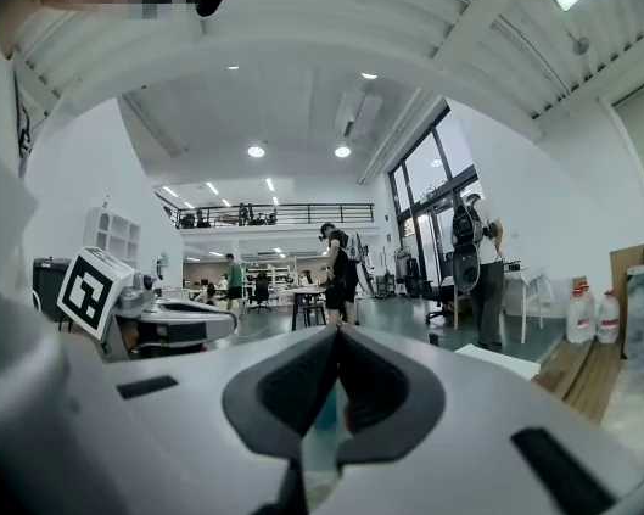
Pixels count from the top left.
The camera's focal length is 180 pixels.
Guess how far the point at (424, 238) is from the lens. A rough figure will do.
471 cm
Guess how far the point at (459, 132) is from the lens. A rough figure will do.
285 cm
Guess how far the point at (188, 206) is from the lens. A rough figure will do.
815 cm
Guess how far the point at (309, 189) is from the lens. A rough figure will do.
705 cm
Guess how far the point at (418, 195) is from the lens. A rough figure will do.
480 cm
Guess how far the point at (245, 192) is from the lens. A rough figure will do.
771 cm
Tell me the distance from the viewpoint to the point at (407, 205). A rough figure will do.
542 cm
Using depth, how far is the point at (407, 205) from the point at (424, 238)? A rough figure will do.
137 cm
